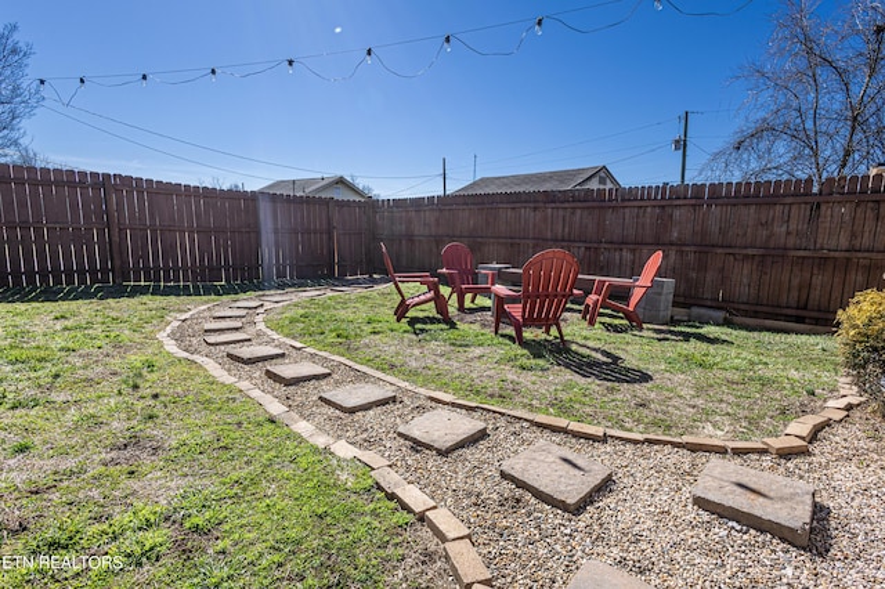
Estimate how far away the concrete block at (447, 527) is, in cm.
140.0
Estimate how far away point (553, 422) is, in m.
2.22
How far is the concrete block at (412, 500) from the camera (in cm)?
153.1
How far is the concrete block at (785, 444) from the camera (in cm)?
200.0
